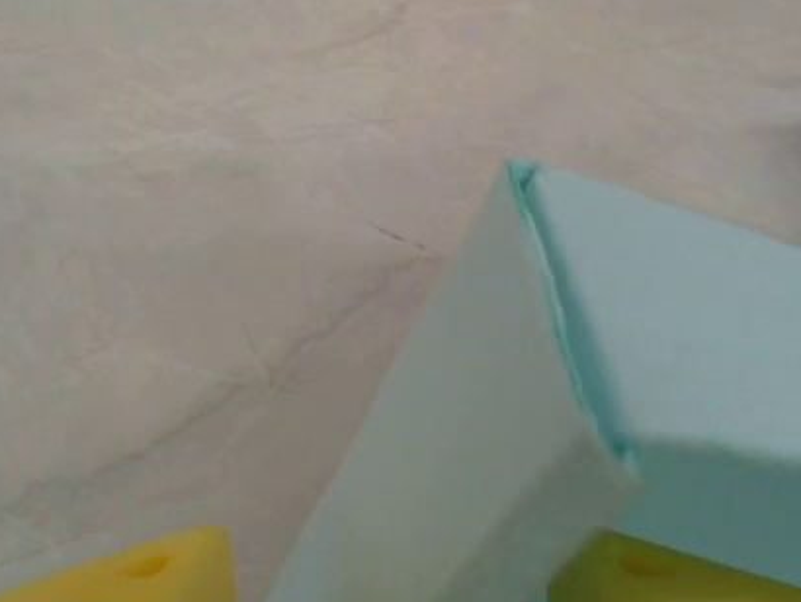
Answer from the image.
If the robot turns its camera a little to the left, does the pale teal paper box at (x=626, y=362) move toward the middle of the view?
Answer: no
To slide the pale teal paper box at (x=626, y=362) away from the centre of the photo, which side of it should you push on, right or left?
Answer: left
